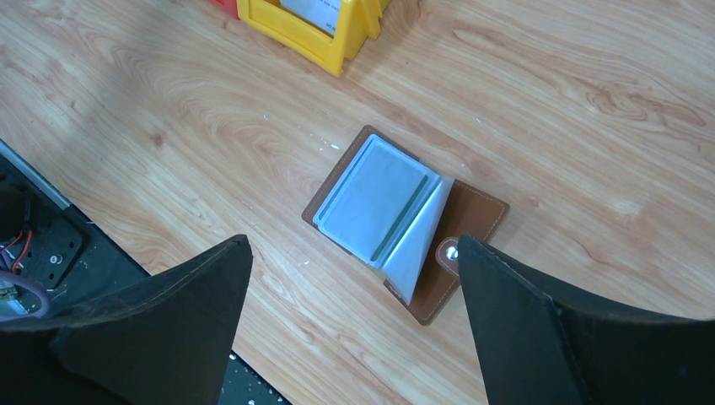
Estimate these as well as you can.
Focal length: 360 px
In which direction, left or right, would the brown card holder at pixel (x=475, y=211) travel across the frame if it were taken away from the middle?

right

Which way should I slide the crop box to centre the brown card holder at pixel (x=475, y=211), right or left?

right

